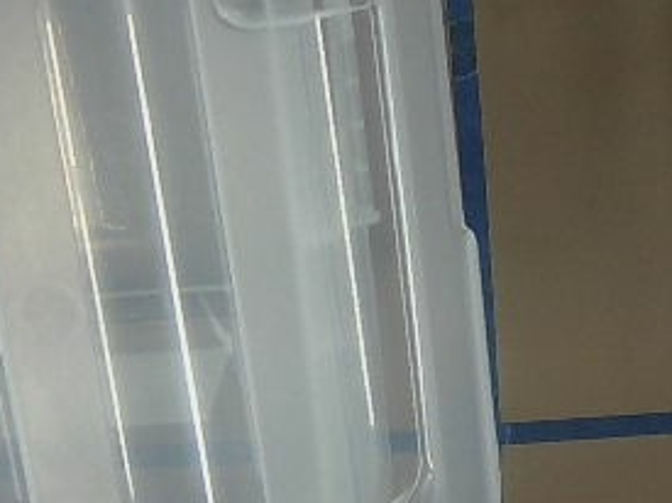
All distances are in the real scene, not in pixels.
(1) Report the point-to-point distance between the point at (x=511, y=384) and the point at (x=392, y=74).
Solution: 9 inches
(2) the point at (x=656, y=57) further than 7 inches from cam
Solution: yes
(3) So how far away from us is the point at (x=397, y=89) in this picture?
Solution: 11 inches
